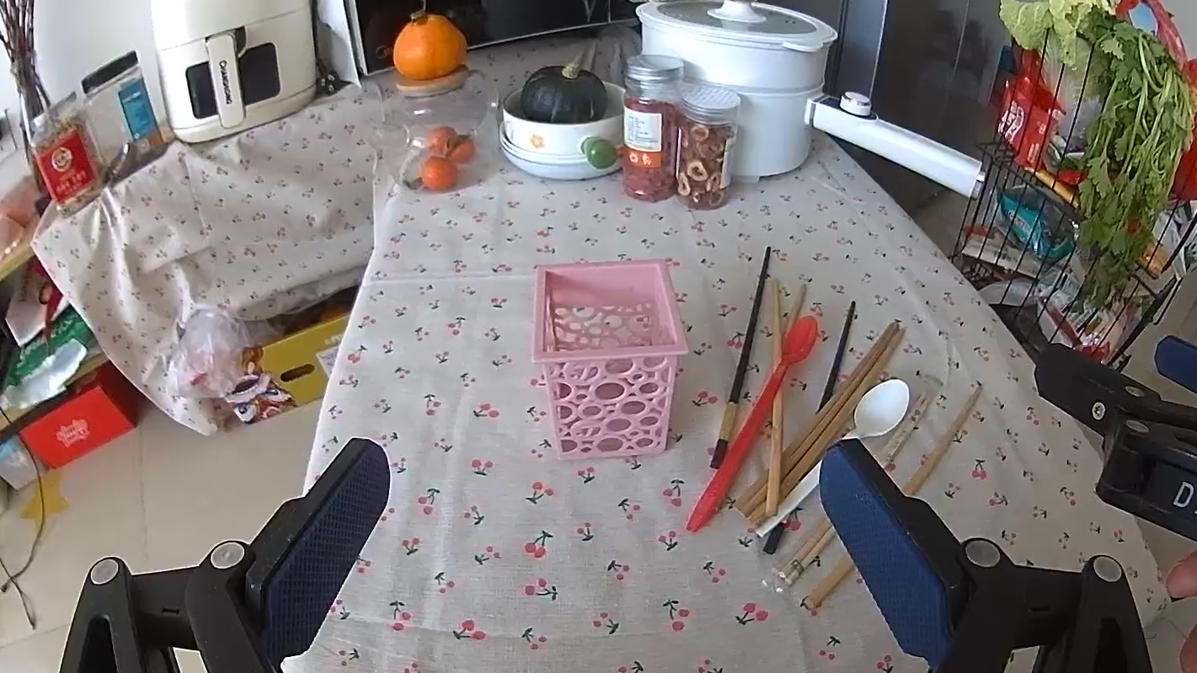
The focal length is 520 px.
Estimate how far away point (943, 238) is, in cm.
101.4
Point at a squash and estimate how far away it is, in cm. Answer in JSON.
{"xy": [429, 48], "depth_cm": 47.8}
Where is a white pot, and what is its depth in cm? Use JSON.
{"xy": [766, 51], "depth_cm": 46.3}
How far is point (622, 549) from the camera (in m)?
0.272
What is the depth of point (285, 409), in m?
0.696
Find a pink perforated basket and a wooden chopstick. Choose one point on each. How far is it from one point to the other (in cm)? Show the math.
Pink perforated basket: at (592, 390), depth ≈ 27.4 cm
Wooden chopstick: at (925, 470), depth ≈ 29.3 cm
Offset in the image plane ≈ 23.6 cm
Depth offset = 29.3 - 27.4 = 1.9 cm
Distance = √(offset in the image plane² + depth offset²) = √(23.6² + 1.9²) = 23.7 cm
